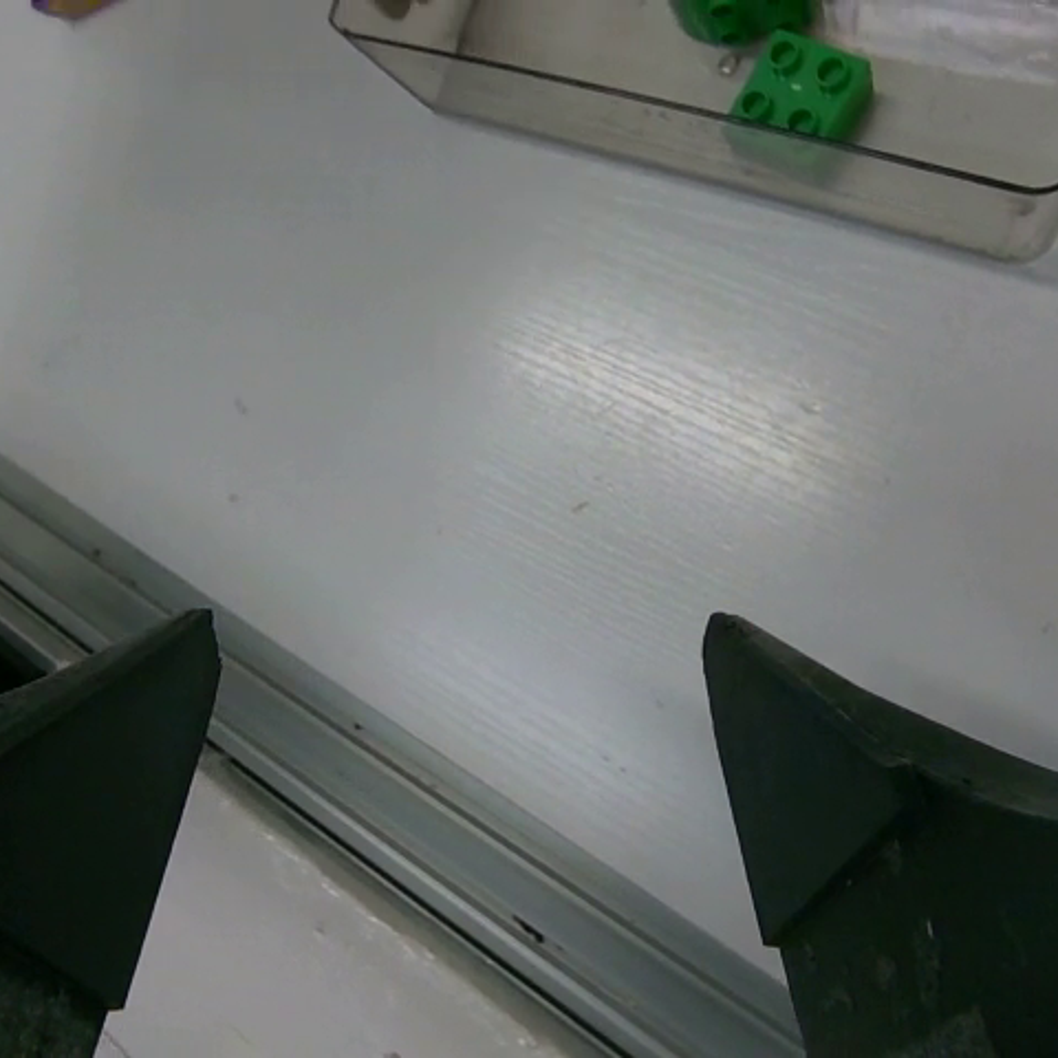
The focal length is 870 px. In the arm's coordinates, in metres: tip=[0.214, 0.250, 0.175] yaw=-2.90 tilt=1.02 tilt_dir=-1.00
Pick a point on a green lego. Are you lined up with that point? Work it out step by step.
Green lego: at (812, 89)
Spot straight below the gripper: (698, 611)
Offset right in the picture ≈ 0.044 m
Offset up in the picture ≈ 0.157 m
Picture right, in the arm's axes = (cos(yaw), sin(yaw)) = (cos(-2.90), sin(-2.90)) = (-0.971, -0.239)
Picture up, in the arm's axes = (-sin(yaw), cos(yaw)) = (0.239, -0.971)
Move = offset right × picture right + offset up × picture up = 0.044 × (-0.971, -0.239) + 0.157 × (0.239, -0.971) = (-0.005, -0.163) m
New position = tip + move = (0.214, 0.250) + (-0.005, -0.163) = (0.209, 0.087) m
Length of the move = √((-0.005)² + (-0.163)²) = 0.163 m
Lined up (within 0.02 m)? 0.163 ≥ 0.02, so no
